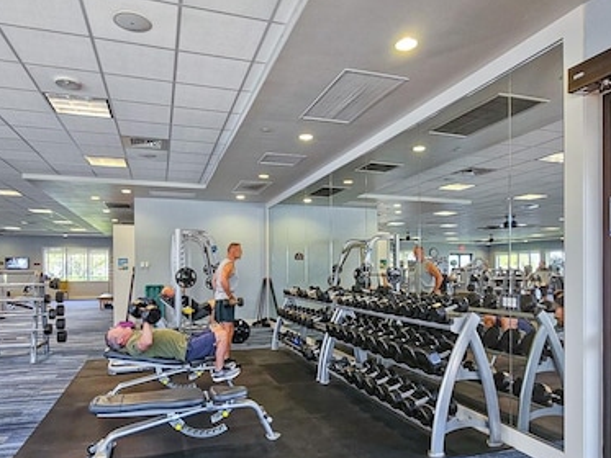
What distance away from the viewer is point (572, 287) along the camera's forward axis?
269 cm

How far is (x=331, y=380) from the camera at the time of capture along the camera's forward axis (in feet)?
16.5

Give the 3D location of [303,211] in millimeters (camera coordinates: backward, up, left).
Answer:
(-8519, 290, 34)

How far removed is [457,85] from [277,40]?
1.55 metres

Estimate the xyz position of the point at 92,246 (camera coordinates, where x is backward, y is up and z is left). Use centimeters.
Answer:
(-1884, -80, 898)

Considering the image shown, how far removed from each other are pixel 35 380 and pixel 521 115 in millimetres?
5761

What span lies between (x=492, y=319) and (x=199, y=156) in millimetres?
4552

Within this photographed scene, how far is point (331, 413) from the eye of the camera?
3.85 meters

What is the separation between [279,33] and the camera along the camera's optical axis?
10.4 ft

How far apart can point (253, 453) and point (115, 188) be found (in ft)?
22.6

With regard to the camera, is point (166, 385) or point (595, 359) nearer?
point (595, 359)

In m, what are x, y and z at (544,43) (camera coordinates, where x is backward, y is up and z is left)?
(-2.97, 1.17, -1.52)

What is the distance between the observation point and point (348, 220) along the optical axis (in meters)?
7.12

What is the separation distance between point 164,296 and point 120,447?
2.48 meters

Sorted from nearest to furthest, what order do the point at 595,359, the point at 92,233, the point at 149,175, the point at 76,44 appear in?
the point at 595,359, the point at 76,44, the point at 149,175, the point at 92,233

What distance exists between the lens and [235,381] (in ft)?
16.4

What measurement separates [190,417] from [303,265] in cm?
493

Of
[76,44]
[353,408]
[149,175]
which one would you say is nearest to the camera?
[76,44]

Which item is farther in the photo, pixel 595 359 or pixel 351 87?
pixel 351 87

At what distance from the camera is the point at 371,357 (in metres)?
4.45

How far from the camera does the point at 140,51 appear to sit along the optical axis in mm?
3462

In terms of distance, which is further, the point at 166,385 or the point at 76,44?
the point at 166,385

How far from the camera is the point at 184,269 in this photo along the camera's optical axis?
5908 millimetres
